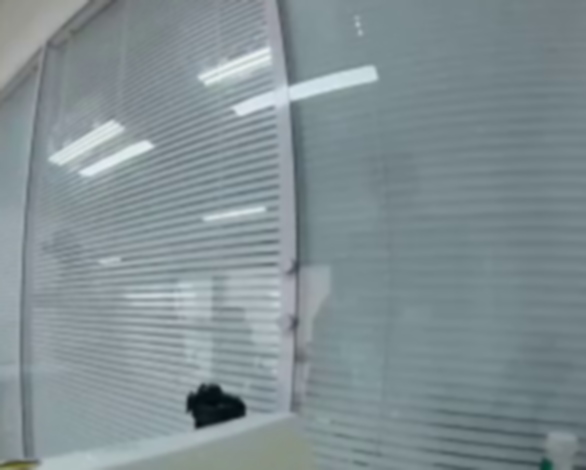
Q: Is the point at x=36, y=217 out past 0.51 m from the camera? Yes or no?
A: Yes
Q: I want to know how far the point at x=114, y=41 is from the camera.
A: 1.115 m
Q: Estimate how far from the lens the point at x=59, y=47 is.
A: 1.313 m
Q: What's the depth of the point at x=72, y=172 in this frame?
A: 1.062 m
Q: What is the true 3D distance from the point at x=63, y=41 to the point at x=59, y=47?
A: 0.039 m
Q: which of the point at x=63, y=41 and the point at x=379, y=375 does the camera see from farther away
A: The point at x=63, y=41
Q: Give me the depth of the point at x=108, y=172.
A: 0.974 m
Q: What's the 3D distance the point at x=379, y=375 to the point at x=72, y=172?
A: 1.160 m
